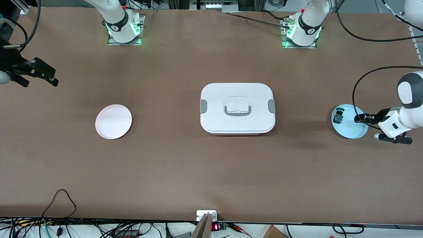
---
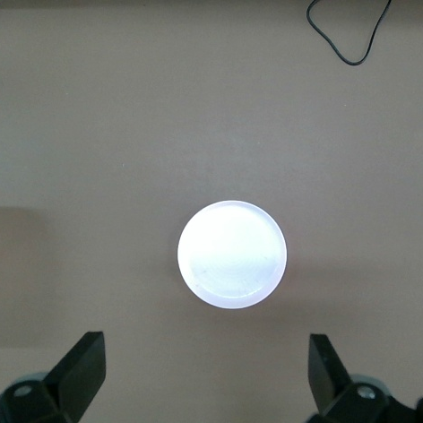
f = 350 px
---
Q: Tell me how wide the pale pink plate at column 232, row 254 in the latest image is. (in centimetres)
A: 18.7 centimetres.
